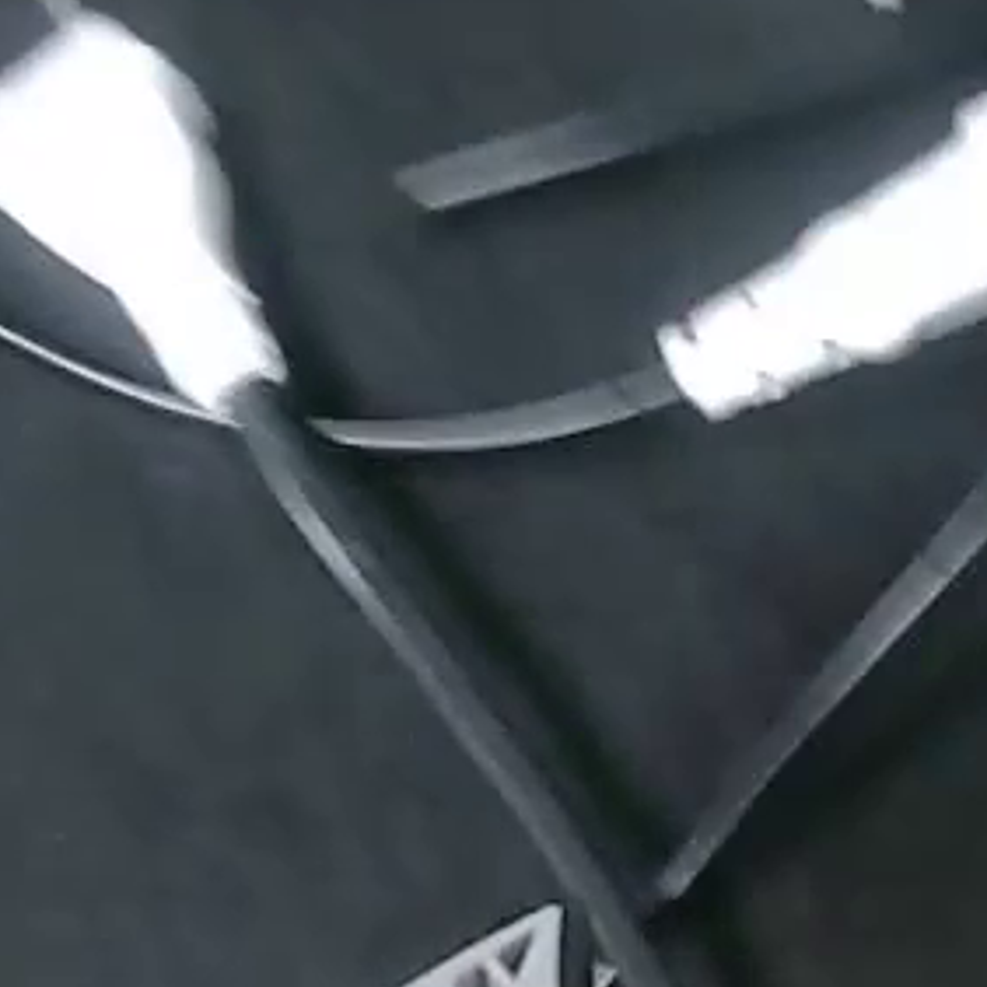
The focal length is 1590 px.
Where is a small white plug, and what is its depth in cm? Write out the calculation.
Pixel: (85, 138)
Opposite edges: (64, 256), (204, 114)
Apparent span = sqrt((204 - 64)^2 + (256 - 114)^2) = 199 px
Actual span: about 2.2 cm
Distance = focal length * actual span / apparent span = 1590 * 2.2 / 199 = 17.6 cm
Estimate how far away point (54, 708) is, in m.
0.178
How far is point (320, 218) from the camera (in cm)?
17.9
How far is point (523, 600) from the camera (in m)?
0.171
